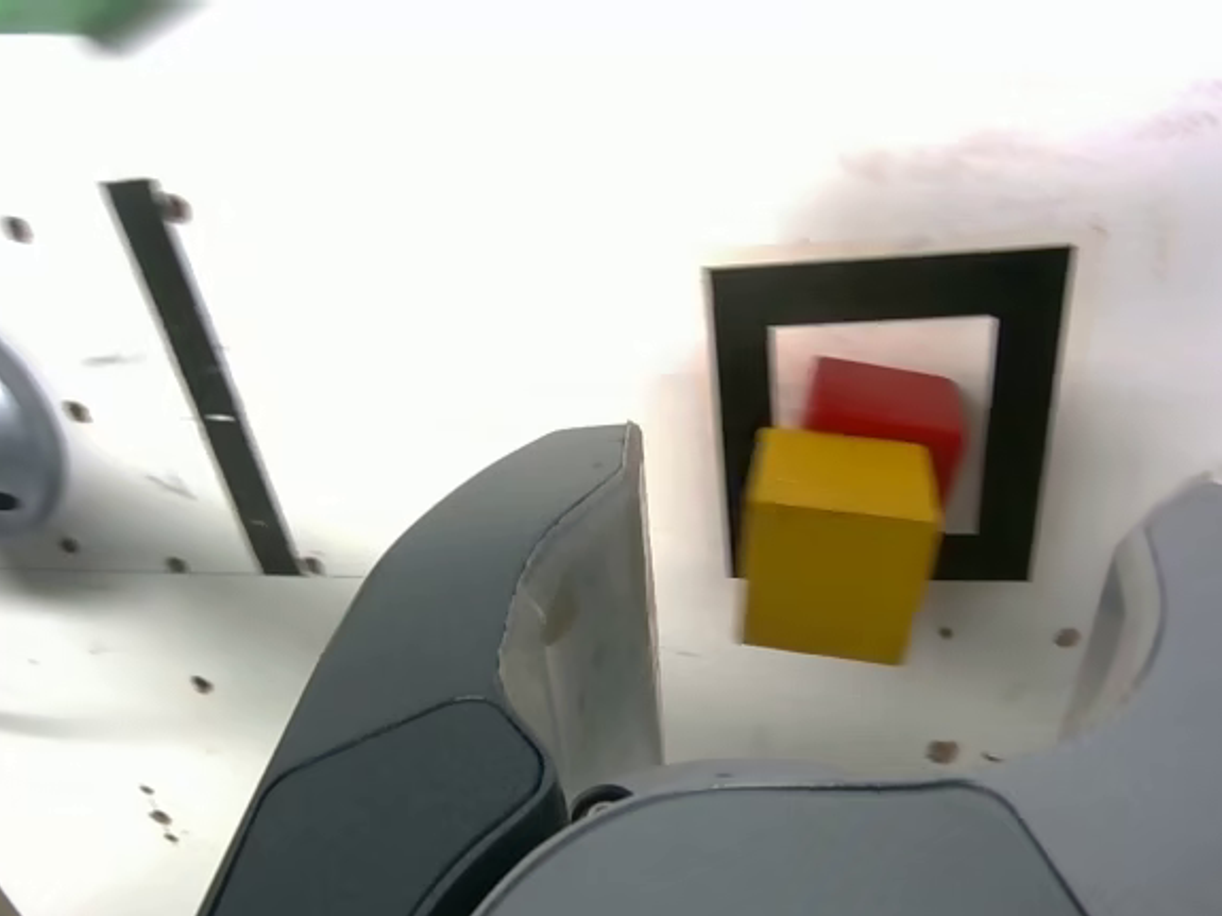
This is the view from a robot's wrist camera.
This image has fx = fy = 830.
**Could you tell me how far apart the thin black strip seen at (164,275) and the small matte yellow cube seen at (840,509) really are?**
about 24 cm

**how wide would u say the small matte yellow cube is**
about 4 cm

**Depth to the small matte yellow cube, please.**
about 18 cm

